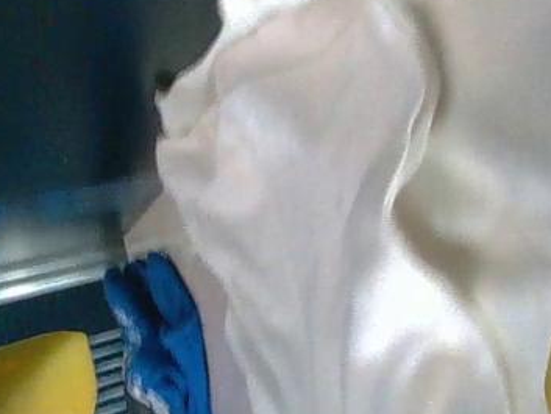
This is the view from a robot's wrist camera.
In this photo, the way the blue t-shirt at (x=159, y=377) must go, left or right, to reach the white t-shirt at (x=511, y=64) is right.
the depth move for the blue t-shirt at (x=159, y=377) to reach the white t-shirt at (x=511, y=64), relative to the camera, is closer
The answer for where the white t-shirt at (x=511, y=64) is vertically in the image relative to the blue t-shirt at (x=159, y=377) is up.
